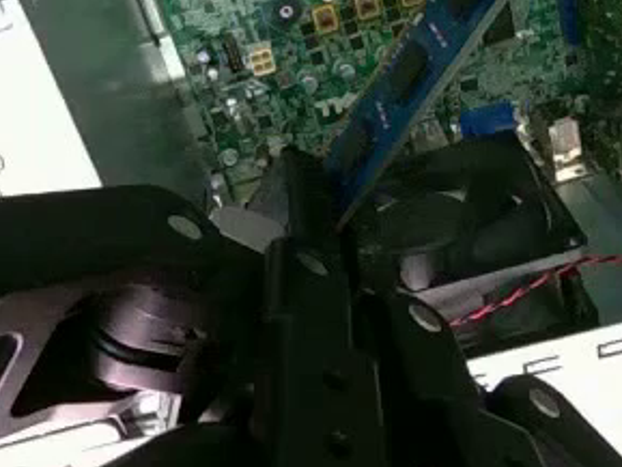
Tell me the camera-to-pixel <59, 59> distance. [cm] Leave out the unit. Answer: 23.1
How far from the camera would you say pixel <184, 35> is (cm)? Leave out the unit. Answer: 36.2
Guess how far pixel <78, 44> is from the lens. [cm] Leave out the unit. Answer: 25.6
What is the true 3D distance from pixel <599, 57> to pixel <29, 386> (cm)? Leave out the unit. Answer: 29.0
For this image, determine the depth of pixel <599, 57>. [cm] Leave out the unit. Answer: 33.7
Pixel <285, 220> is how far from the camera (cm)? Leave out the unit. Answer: 13.9
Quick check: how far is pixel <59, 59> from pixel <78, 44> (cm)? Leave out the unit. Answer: 2.7
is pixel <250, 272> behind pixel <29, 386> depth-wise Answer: Yes
